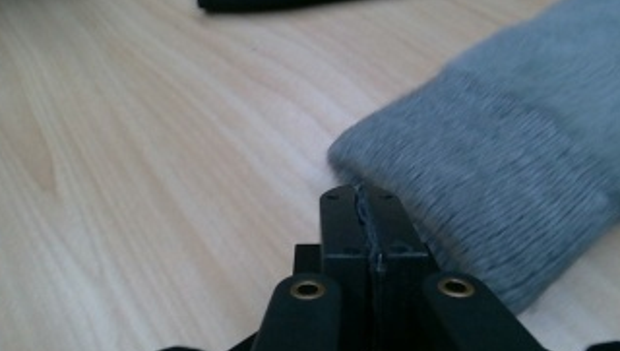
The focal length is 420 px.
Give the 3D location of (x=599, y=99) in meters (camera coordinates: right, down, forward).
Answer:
(0.104, -0.027, 0.149)

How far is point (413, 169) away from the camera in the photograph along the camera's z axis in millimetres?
127

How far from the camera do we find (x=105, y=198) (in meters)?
0.17

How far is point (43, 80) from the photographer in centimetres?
21.3

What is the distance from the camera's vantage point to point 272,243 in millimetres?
159

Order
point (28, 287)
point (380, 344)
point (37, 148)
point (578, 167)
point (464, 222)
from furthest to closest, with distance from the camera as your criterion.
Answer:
point (37, 148), point (28, 287), point (578, 167), point (464, 222), point (380, 344)

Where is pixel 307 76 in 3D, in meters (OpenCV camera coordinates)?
(-0.001, -0.047, 0.202)

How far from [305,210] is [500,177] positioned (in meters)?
0.07

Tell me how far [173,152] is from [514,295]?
0.14 metres

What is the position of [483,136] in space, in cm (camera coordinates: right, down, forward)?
(6.0, -1.3, 14.4)

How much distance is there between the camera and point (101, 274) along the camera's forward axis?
0.16m

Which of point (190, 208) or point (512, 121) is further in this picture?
point (190, 208)

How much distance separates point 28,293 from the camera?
154 mm

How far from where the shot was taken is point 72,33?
232 millimetres

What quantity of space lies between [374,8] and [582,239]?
153mm

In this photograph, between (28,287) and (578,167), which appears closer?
(578,167)

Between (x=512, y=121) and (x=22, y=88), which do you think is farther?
(x=22, y=88)

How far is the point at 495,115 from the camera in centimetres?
14.9

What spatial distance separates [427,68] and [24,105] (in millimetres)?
194

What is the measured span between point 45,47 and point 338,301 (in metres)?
0.23

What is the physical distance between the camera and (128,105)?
0.20 metres

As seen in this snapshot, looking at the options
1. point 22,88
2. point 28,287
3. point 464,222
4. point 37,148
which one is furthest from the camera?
point 22,88

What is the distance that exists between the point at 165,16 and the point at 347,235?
19.8cm
